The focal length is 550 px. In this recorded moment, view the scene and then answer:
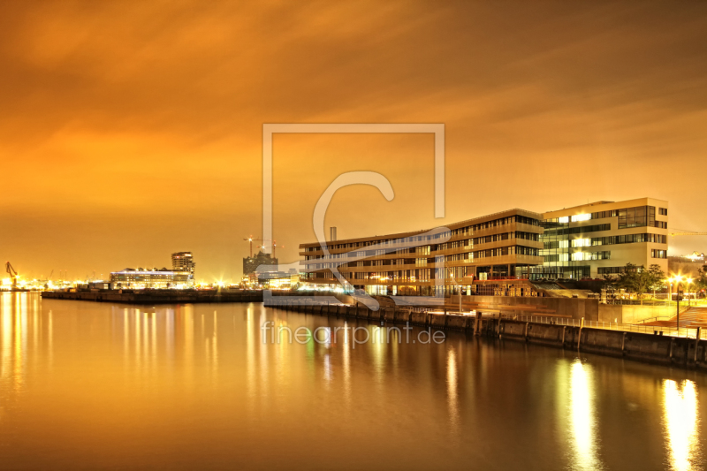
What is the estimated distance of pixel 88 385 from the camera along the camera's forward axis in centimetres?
3650

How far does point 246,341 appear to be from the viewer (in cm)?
5916

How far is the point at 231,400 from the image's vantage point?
104ft

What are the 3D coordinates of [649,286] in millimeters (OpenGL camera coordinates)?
(37650, -6509, -70250)

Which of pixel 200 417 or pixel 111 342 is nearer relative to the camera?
pixel 200 417

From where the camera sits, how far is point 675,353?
36.5 m

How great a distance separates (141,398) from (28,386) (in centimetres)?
963

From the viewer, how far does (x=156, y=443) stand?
23906mm

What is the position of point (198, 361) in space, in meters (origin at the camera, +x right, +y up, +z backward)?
(-12.99, -10.59, -46.34)

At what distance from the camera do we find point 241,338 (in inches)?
2442

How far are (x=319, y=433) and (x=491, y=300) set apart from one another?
174 ft

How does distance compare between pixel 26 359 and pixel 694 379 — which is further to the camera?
pixel 26 359

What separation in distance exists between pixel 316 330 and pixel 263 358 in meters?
22.4

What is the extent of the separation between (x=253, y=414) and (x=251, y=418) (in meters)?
0.90

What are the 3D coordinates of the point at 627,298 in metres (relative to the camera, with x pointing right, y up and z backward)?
(35.37, -8.09, -71.31)

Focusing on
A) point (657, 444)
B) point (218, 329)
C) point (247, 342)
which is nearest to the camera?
point (657, 444)

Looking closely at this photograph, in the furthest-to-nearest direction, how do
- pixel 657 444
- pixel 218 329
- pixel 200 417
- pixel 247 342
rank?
pixel 218 329, pixel 247 342, pixel 200 417, pixel 657 444

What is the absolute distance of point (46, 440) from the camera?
2442cm

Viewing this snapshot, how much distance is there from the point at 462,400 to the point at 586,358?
1585cm

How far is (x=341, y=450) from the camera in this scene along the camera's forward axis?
22.8m

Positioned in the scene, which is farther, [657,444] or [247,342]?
[247,342]

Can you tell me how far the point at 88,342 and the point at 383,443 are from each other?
4656 centimetres

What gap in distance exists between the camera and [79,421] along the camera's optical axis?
27.4m
